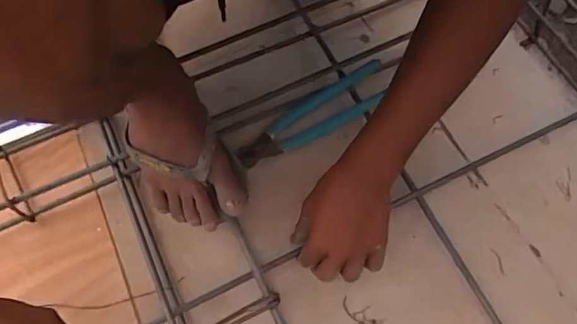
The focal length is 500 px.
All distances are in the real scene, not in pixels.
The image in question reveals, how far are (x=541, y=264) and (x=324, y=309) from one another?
0.258 meters

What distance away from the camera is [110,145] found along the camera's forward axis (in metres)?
0.590

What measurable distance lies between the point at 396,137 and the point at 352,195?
0.233ft

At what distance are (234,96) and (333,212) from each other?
27.5 centimetres

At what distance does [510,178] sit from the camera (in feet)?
2.096

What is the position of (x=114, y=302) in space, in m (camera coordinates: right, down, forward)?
(-0.203, 0.164, 0.587)

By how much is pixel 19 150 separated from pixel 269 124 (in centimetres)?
33.1

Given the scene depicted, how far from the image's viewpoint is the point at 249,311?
1.702 ft

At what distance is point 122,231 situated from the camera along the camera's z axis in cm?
62.2

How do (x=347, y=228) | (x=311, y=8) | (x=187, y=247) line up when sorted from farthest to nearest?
(x=311, y=8)
(x=187, y=247)
(x=347, y=228)

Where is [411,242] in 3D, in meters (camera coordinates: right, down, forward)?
(0.142, 0.093, 0.583)

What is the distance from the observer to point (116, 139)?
608mm

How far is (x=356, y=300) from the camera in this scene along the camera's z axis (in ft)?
1.865

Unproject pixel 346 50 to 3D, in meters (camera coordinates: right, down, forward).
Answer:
(0.083, -0.160, 0.717)

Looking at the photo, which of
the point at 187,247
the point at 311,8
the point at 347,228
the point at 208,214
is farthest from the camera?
the point at 311,8

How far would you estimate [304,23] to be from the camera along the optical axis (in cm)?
71.3

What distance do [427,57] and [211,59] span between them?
1.149 feet

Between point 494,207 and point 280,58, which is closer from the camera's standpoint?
point 494,207

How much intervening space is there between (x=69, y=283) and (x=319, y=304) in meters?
0.298

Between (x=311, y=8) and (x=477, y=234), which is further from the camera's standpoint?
(x=311, y=8)

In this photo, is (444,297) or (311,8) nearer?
(444,297)

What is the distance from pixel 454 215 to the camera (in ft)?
2.005

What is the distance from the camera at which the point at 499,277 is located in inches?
22.68
